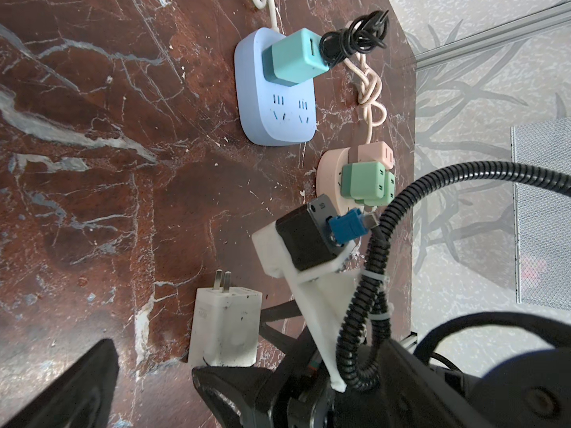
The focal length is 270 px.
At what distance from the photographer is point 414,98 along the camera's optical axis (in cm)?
78.5

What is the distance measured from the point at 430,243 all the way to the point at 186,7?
0.78 m

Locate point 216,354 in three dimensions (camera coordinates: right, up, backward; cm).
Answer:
(-5.2, -9.7, -19.7)

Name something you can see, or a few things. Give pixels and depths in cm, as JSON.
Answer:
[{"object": "teal adapter", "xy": [294, 58], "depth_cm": 21.4}]

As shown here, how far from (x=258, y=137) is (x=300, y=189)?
0.10 meters

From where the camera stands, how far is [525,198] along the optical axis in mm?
645

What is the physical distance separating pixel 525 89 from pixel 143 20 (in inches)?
34.43

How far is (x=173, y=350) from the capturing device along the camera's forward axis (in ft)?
0.66

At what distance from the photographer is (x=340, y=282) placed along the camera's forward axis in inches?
5.99

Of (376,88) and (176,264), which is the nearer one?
(176,264)

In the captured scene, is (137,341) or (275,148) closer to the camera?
(137,341)

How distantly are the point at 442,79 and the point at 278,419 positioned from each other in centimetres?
93.0

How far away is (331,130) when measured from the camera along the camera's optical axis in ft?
1.33

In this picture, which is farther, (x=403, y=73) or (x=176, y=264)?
(x=403, y=73)

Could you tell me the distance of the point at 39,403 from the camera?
62mm

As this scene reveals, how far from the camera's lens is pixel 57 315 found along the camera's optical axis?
0.14 meters

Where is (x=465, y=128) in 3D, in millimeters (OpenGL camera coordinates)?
(473, 214, -774)

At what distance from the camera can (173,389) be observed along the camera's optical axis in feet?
0.66
